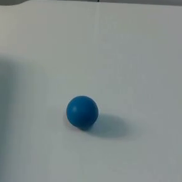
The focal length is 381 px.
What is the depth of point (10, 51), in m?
0.60
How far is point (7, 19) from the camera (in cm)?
65.6
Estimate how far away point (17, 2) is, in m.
0.75
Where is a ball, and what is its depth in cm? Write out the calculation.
Location: (81, 111)
Edge pixels: (74, 126), (90, 97)
Span in pixels = sqrt((90 - 74)**2 + (126 - 97)**2) = 33 px
True span ~ 4.2 cm
Distance = focal length * true span / span in pixels = 381 * 4.2 / 33 = 48.5 cm
